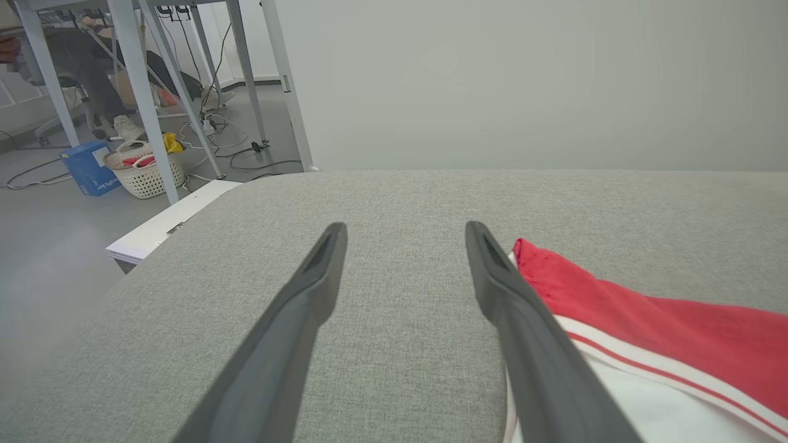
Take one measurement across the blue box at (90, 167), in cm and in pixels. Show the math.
Real size: about 23.7 cm
Edges: (82, 144), (100, 195)
Size in the image = sqrt((100 - 82)^2 + (195 - 144)^2) = 54 px
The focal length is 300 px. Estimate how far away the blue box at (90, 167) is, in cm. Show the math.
Distance from the camera = focal length * real size / size in the image = 300 * 23.7 / 54 = 131.7 cm
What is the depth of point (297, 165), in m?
1.381
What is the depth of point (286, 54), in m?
0.606
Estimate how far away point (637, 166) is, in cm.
60.3
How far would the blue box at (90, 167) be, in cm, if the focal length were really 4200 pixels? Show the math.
Distance from the camera = focal length * real size / size in the image = 4200 * 23.7 / 54 = 1843.3 cm
